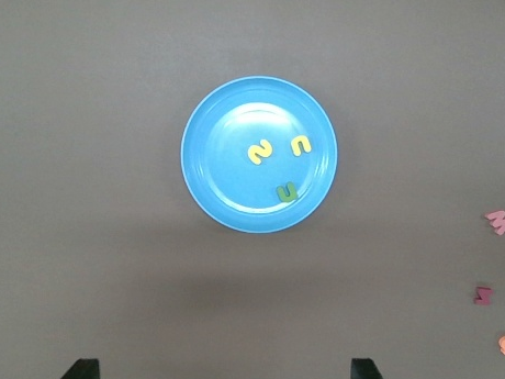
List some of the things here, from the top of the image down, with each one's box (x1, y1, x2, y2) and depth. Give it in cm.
blue plate: [181, 76, 337, 233], 55.1 cm
yellow letter: [291, 135, 312, 156], 55.0 cm
yellow letter: [248, 140, 272, 165], 55.1 cm

